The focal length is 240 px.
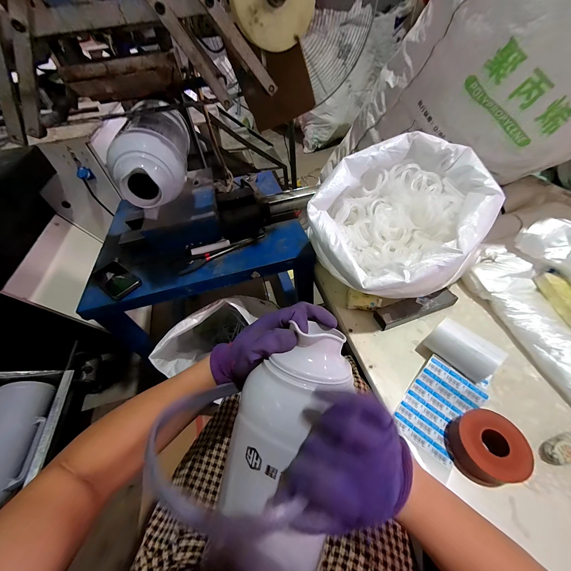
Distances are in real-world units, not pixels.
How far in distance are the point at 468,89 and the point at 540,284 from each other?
1.584 feet

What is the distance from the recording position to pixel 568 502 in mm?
364

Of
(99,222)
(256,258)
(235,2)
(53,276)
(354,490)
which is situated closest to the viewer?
(354,490)

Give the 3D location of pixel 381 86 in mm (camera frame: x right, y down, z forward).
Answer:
(303, -630, 760)

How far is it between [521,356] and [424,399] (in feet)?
0.796

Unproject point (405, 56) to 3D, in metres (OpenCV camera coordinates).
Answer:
(0.329, -0.628, 0.660)

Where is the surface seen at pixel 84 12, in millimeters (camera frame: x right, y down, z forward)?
(-282, -383, 337)

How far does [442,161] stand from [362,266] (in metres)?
0.311

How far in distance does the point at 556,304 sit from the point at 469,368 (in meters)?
0.289

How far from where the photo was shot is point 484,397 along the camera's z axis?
1.452ft

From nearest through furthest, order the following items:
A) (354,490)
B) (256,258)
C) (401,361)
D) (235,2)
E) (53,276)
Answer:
(354,490)
(235,2)
(401,361)
(256,258)
(53,276)

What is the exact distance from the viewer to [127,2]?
1.130 feet

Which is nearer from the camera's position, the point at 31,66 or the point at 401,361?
the point at 31,66

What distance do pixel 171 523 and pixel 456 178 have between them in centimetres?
87.4

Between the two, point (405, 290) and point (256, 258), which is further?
point (256, 258)

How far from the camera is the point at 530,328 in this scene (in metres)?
0.503

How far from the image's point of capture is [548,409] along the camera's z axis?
0.436 meters

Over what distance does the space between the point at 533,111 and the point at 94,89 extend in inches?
34.18

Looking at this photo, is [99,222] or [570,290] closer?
[570,290]

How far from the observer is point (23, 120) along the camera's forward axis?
390 mm

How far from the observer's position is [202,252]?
0.706 meters

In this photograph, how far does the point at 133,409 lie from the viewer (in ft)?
1.015

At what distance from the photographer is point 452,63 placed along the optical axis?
0.565 m
